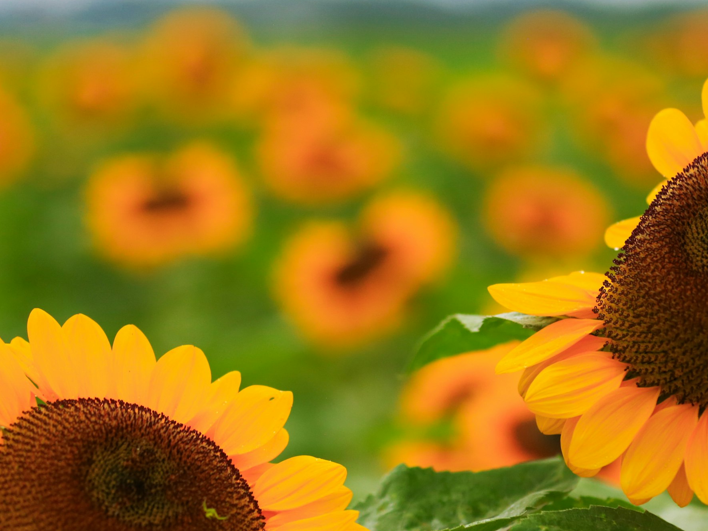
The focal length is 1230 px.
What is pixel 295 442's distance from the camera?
382 cm

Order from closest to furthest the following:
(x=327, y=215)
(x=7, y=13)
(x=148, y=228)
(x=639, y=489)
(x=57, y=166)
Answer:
(x=639, y=489) → (x=148, y=228) → (x=327, y=215) → (x=57, y=166) → (x=7, y=13)

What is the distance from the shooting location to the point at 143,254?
5037 millimetres

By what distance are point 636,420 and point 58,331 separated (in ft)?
1.49

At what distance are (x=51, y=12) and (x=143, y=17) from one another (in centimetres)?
101

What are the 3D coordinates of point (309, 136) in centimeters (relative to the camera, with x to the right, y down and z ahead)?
(-21, -60, 571)

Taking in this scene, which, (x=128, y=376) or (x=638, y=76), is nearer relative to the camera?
(x=128, y=376)

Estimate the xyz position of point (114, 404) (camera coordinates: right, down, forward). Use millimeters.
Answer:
(-185, 108, 966)

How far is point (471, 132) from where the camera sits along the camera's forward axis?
6540mm

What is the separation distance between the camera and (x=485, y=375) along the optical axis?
2.42 m

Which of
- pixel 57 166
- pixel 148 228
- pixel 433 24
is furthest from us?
pixel 433 24

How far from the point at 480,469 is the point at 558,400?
47cm

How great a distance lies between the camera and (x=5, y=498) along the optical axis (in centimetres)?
86

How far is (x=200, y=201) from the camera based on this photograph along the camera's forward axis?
5129mm

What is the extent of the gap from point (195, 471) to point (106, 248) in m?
4.42

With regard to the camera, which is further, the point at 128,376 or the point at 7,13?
the point at 7,13

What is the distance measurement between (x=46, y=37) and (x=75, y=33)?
2028 mm

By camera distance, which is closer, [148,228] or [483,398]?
[483,398]

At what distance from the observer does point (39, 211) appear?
24.4ft

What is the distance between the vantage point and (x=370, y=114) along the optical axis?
8.67 m

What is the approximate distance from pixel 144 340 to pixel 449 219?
17.2 feet

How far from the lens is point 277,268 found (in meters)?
5.00

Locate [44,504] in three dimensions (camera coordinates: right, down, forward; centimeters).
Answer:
(-21, 16, 85)
